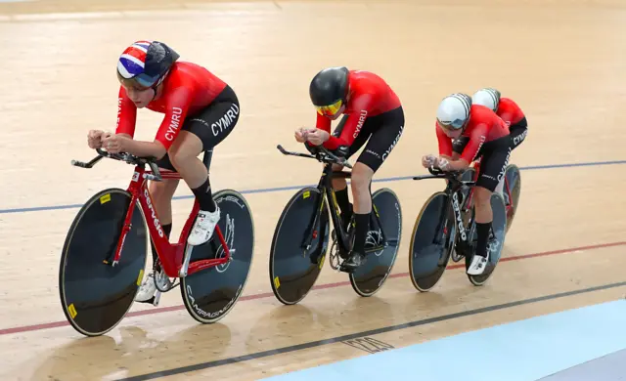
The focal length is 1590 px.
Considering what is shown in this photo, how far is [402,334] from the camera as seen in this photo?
7.36 meters

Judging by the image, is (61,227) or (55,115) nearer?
(61,227)

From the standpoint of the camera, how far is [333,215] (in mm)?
7602

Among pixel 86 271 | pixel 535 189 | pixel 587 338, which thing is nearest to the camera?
pixel 86 271

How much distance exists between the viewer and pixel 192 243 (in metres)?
6.63

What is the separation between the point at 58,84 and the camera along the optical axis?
15250 millimetres

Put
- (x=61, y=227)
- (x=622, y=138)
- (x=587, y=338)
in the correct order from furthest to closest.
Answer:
(x=622, y=138), (x=61, y=227), (x=587, y=338)

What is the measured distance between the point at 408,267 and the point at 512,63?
43.0 feet

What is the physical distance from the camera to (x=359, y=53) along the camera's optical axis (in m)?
20.5

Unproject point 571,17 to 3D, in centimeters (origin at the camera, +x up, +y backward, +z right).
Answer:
(316, -2894, 471)

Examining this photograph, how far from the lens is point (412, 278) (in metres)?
8.39

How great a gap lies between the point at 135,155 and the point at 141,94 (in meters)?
0.26

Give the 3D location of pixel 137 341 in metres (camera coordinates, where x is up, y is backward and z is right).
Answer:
(-0.62, -6.50, -0.72)

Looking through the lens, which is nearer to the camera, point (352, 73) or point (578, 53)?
point (352, 73)

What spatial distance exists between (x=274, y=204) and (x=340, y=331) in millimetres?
3457

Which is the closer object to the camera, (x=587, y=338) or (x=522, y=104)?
(x=587, y=338)

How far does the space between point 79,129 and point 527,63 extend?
10.4m

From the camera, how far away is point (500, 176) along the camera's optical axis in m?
8.61

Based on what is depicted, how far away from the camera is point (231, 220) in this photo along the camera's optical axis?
7086 millimetres

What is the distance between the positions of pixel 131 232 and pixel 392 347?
4.64ft

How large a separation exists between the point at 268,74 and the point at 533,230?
23.2ft

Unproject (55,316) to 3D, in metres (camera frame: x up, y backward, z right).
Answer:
(-0.54, -6.87, -1.11)

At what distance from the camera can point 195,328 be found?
692 centimetres
